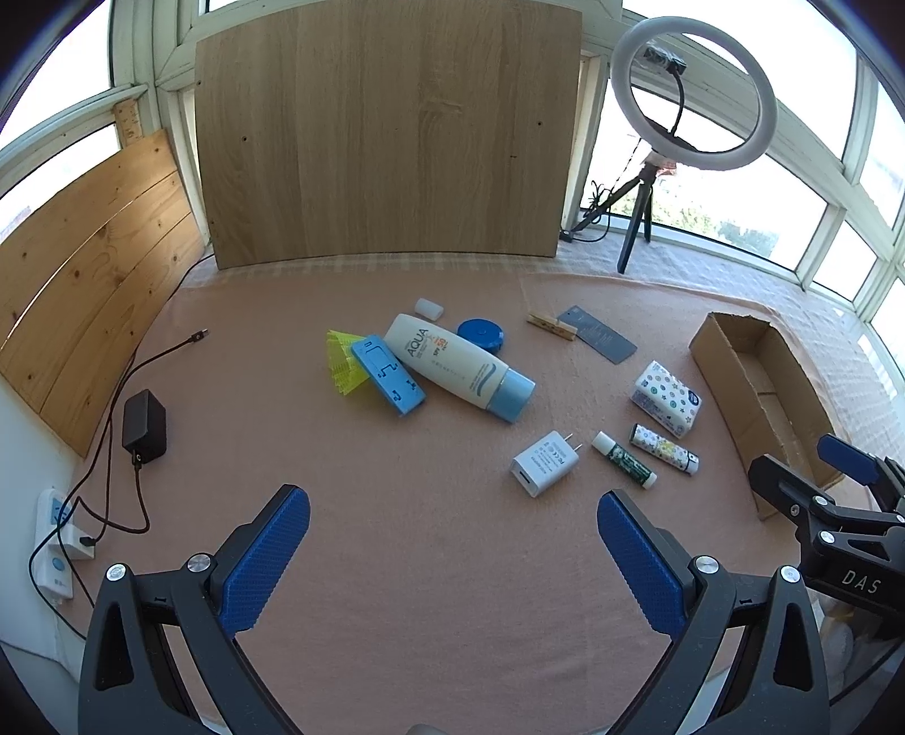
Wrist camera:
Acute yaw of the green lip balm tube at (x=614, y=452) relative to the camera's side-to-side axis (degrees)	45°
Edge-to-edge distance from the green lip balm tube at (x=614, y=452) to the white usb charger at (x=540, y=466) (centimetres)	2.8 cm
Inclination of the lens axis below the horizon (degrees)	49°
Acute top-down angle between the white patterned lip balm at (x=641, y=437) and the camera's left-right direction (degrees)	32°
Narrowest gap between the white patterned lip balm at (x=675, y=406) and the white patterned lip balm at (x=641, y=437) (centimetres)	1.3 cm
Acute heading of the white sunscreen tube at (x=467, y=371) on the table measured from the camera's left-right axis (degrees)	27°
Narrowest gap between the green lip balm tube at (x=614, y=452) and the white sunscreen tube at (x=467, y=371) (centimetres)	7.1 cm
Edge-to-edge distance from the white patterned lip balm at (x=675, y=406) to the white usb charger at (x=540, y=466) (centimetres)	10.1 cm
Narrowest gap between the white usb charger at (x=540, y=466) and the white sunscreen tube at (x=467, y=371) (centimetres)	3.2 cm
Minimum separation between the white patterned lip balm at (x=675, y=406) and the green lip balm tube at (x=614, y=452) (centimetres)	6.2 cm
